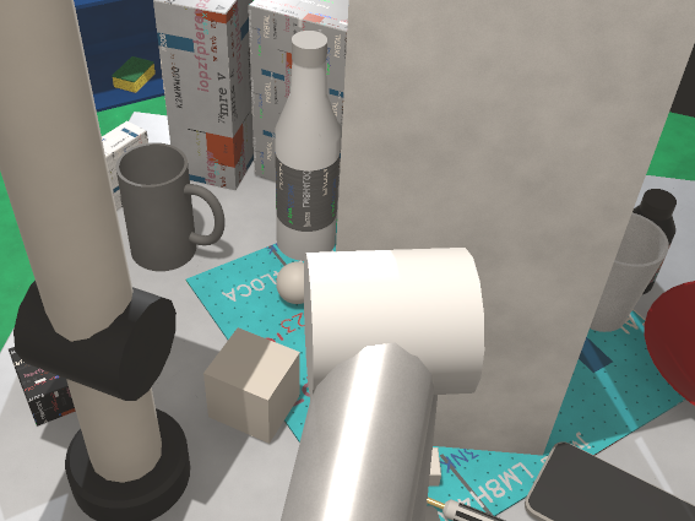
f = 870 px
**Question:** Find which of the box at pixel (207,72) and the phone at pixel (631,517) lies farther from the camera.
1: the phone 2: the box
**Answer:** 2: the box

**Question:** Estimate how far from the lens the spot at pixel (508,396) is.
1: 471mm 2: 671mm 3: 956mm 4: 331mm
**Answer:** 2: 671mm

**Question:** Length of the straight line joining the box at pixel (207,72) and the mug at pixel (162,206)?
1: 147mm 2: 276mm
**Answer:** 1: 147mm

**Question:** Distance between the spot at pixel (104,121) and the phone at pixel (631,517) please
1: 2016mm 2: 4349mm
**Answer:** 1: 2016mm

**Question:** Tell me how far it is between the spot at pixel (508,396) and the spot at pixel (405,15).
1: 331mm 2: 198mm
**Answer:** 1: 331mm

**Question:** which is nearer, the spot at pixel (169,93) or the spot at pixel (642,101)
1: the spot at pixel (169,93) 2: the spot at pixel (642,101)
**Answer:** 2: the spot at pixel (642,101)

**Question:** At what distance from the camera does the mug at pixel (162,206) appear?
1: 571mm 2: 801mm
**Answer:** 2: 801mm

